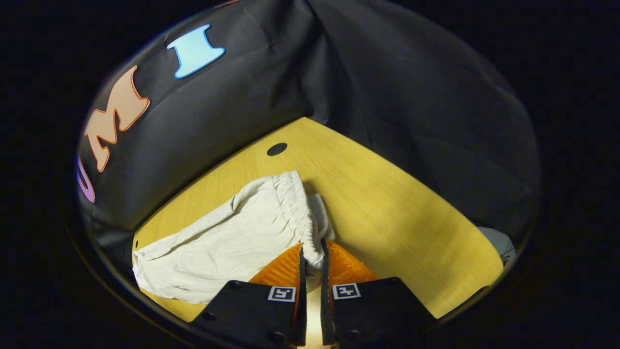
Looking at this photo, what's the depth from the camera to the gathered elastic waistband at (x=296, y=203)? 180 mm
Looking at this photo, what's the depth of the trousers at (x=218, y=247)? 182 mm
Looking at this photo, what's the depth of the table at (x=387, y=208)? 172 mm
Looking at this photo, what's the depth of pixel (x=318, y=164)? 267 mm
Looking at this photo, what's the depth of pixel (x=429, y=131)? 364 mm
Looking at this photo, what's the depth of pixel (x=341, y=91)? 492 mm
